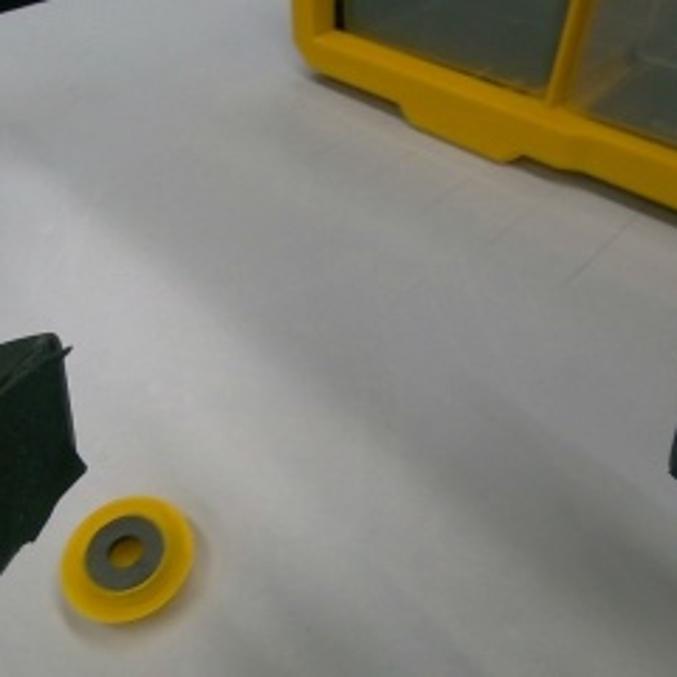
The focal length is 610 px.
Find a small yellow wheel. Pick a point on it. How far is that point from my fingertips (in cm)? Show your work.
Where the fingertips would meet: at (368, 385), depth ≈ 11.2 cm
Small yellow wheel: at (128, 554), depth ≈ 14.1 cm
Ahead = object depth − fingertip depth = 14.1 − 11.2 = 2.9 cm
Right of the fingertips ≈ -5.3 cm
Down from the fingertips ≈ 4.1 cm
Straight-line distance = √(ahead² + right² + down²) = √(2.9² + (-5.3)² + 4.1²) = 7.3 cm
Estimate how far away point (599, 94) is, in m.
0.222
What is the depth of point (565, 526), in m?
0.147
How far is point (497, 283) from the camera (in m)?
0.206
